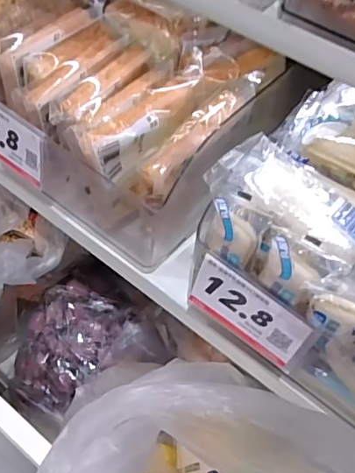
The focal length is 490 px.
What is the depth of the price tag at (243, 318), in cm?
39.4
